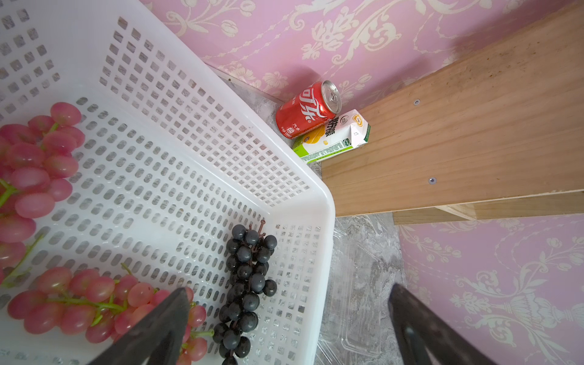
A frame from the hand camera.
To centre the pink grapes seen at column 79, row 300 in a zoomed-in view, which direction should the view window pan, right or left?
Answer: left
The white basket seen at column 190, row 157 gets reached by a sideways scan starting at the image centre if the scan goes which way, left or right?
Answer: left
To get the white basket seen at column 190, row 157 more centred, should the arm rotate the camera a bit right?
Answer: no
If the pink grapes seen at column 79, row 300 gets towed away from the middle of the image, which side goes last, right or left?
Answer: right
